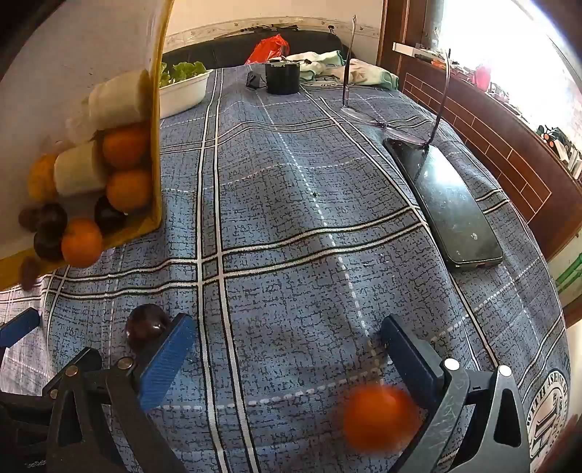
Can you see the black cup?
yep
